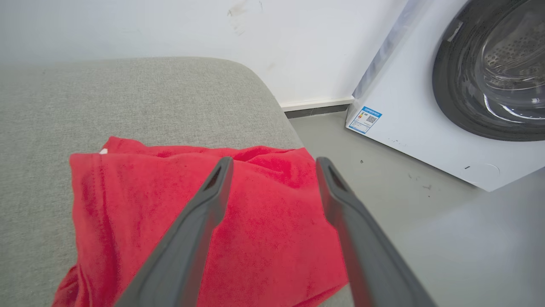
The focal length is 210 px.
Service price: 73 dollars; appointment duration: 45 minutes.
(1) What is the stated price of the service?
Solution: 73 dollars
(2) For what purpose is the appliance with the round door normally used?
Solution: Washing laundry
(3) What's the camera depth reading for the white washing machine at x=425, y=128? In cm, please. No need to be exact. Don't use digits.
Solution: seventy-nine centimetres
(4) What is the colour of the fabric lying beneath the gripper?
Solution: Red
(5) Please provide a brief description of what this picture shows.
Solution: The picture shows a gripper positioned over a piece of red fabric on a grey upholstered surface, with a white front-loading washing machine standing nearby on a grey floor.
